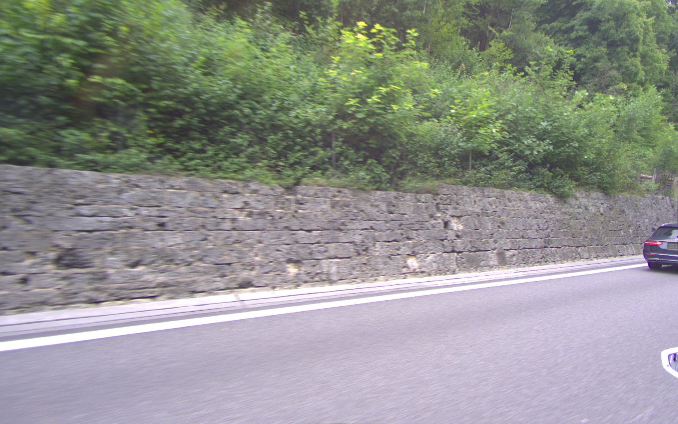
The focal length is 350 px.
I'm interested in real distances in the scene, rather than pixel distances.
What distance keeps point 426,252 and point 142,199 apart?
20.5 feet

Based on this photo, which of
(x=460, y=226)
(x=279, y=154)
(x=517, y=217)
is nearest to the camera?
(x=279, y=154)

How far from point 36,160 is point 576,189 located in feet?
53.2

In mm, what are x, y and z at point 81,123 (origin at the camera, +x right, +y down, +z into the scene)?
(-4293, -1451, 5746)

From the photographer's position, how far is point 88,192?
5.37 meters

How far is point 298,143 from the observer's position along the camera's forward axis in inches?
304

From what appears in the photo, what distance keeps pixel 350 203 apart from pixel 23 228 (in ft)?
18.2

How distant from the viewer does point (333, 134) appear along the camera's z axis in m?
8.69

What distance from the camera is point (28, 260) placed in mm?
4828

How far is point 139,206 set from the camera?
5620 mm

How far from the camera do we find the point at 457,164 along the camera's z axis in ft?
34.6

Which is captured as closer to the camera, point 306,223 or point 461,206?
point 306,223

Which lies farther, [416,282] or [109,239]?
[416,282]

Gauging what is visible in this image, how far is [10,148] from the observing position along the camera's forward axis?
5180 mm

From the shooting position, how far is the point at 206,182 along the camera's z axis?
6291 millimetres

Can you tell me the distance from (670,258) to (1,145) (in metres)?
14.9

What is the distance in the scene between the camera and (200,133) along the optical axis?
6.76 metres

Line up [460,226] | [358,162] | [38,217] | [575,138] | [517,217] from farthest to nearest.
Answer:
[575,138] > [517,217] > [460,226] > [358,162] > [38,217]

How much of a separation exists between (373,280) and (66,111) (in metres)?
6.29

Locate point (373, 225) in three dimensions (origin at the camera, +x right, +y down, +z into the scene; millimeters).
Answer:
(732, 238, 8018)

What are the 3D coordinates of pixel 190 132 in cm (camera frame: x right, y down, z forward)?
(-351, -183, 811)

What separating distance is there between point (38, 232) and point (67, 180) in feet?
2.70

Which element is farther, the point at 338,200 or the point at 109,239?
the point at 338,200
